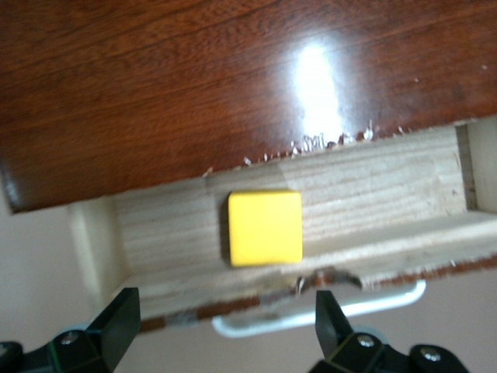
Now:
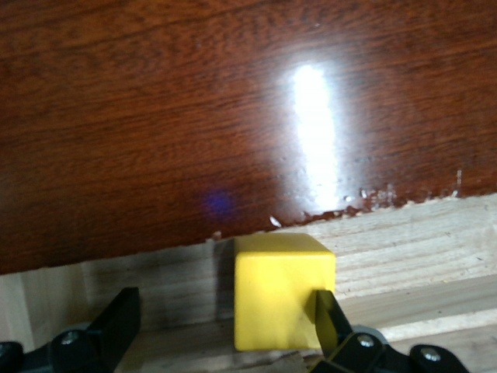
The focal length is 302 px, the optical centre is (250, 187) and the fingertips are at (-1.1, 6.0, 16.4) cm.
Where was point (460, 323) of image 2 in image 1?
[403, 245]
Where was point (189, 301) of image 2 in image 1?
[199, 244]
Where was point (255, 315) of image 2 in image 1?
[245, 241]
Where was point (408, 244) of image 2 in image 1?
[370, 193]
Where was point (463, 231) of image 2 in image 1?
[414, 182]
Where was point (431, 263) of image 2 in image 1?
[389, 208]
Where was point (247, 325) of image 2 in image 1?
[239, 248]
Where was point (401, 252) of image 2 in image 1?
[364, 200]
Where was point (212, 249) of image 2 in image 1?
[215, 203]
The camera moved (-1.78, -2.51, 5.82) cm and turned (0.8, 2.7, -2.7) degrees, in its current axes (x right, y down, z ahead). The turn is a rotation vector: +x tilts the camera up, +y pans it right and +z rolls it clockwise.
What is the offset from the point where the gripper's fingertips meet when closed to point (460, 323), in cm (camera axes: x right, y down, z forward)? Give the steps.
Match in image 1: (403, 245)
Lens distortion: small
Corrected for the turn = (403, 245) rotated by (-0.8, -2.7, 2.7) degrees = (383, 255)
Disparity in x = 383 − 460 = -77 px
Pixels from centre = 383 − 250 = 133 px
Depth = (focal length × move right − pixels from centre × move ahead) / disparity = (302 × (-1.78) − 133 × 5.82) / (-77) = (-537.56 − 774.06) / (-77) = -1311.62 / (-77) = 17.0 cm
Right of the camera ≈ 12.0 cm
Down from the camera ≈ 7.8 cm
From the fingertips = (right, down, depth) − fingertips = (12.0, 7.8, 17.0) − (-1.1, 6.0, 16.4) = (13.1, 1.8, 0.6) cm
Between the fingers? no
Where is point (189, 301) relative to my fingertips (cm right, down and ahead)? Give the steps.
Match in image 1: (199, 244)
Lens distortion: small
Corrected for the turn = (199, 244) rotated by (-0.8, -2.7, 2.7) degrees = (181, 246)
Disparity in y = 246 − 301 = -55 px
Pixels from centre = 246 − 187 = 59 px
Depth = (focal length × move down − pixels from centre × move ahead) / disparity = (302 × (-2.51) − 59 × 5.82) / (-55) = (-758.02 − 343.38) / (-55) = -1101.4 / (-55) = 20.0 cm
Right of the camera = (x − centre x) × depth / focal length = (189 − 250) × 20.0 / 302 = -4.0 cm
Down from the camera = (y − centre y) × depth / focal length = (301 − 187) × 20.0 / 302 = 7.5 cm
From the fingertips = (right, down, depth) − fingertips = (-4.0, 7.5, 20.0) − (-1.1, 6.0, 16.4) = (-2.9, 1.5, 3.6) cm
Between the fingers? no
